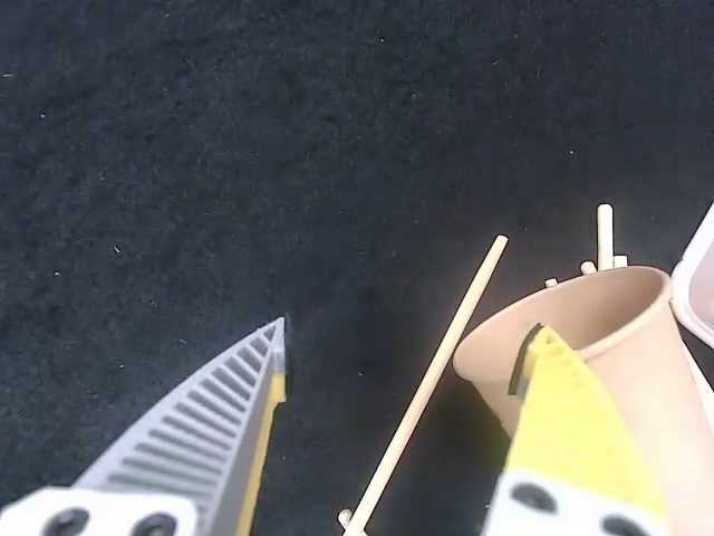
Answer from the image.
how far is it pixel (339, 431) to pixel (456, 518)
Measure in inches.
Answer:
around 2.4 in
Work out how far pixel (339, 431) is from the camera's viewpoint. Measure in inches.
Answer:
around 7.8 in
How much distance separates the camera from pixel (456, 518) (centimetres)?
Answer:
around 20.5 cm
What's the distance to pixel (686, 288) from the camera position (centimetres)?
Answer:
around 22.5 cm
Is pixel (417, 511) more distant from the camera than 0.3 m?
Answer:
no
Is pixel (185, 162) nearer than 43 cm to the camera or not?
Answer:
yes
